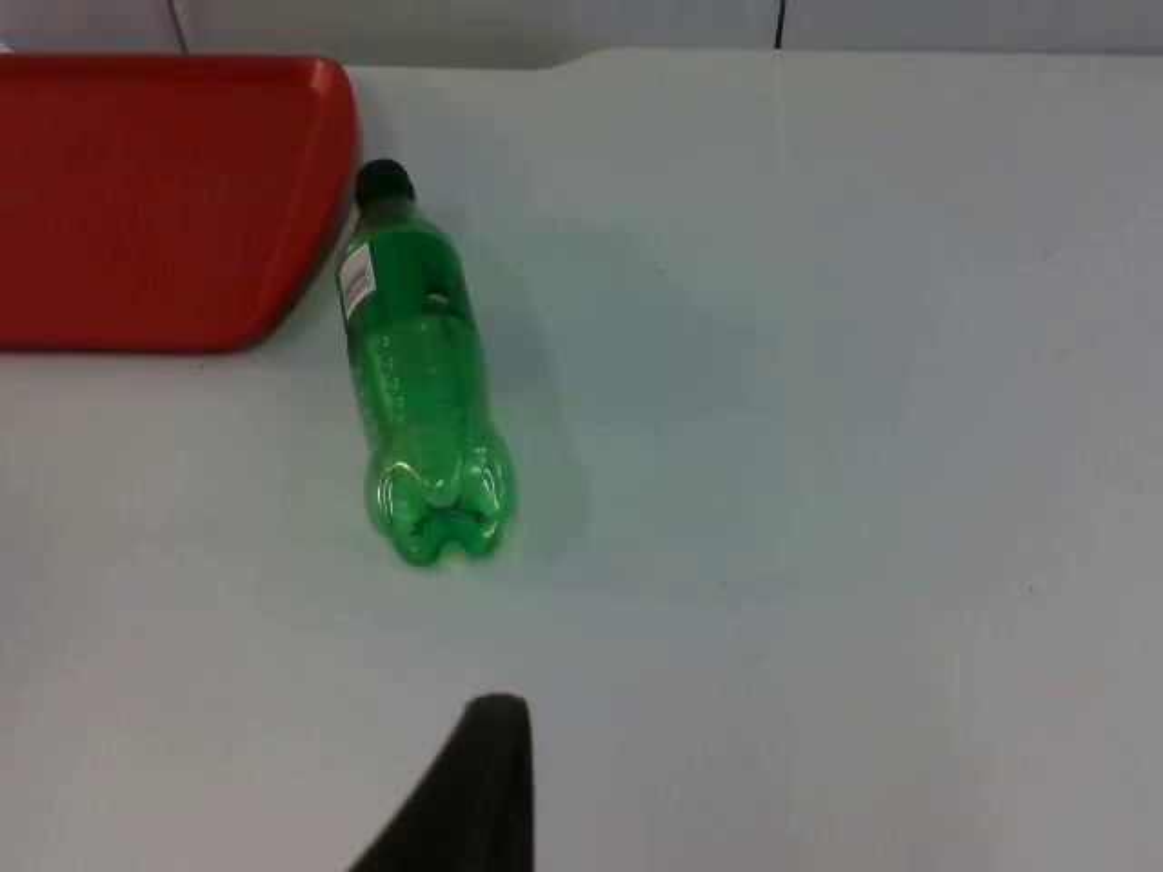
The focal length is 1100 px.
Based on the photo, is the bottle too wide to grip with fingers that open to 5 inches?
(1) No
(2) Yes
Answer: (1)
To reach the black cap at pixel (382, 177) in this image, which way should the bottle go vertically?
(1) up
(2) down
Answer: (1)
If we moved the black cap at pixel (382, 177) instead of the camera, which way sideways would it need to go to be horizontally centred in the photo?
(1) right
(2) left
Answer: (1)
